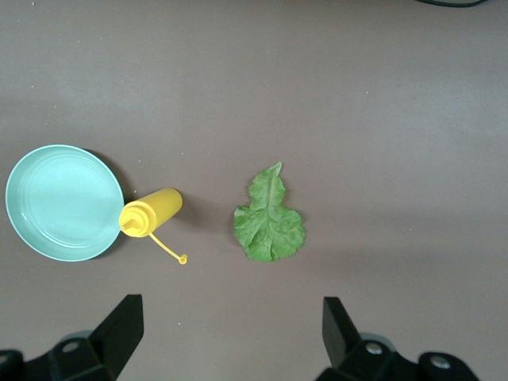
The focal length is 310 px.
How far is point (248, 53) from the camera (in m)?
0.486
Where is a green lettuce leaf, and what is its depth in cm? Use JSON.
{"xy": [268, 229], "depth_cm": 52.3}
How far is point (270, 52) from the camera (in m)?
0.486
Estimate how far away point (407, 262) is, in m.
0.537
